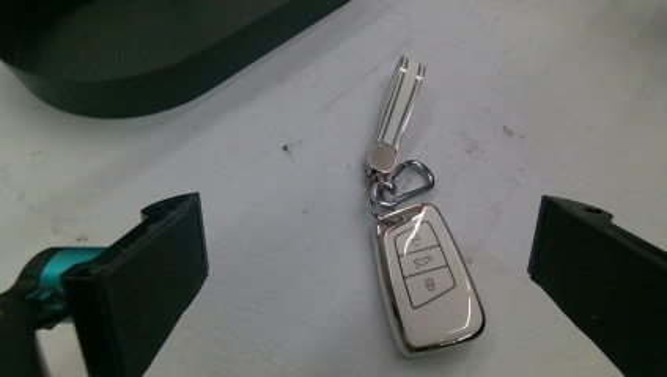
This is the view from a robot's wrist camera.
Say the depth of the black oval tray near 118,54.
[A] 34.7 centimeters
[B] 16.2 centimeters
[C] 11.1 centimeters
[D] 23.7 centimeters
D

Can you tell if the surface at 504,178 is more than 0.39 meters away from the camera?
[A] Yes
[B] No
B

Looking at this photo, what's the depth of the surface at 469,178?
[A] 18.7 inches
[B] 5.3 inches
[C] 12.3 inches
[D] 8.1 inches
D

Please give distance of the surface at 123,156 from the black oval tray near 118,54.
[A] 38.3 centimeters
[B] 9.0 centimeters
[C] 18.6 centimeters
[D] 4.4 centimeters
B

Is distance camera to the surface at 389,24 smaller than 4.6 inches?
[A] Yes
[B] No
B

